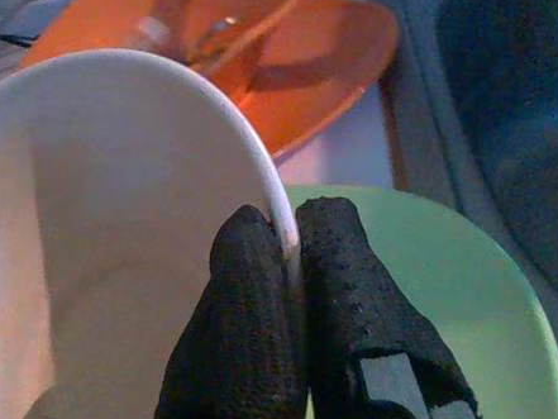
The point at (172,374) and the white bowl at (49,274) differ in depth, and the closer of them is the point at (172,374).
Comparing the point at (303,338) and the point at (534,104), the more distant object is the point at (534,104).
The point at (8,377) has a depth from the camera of 15.3 cm.
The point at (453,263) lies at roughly 17.1 cm from the camera.
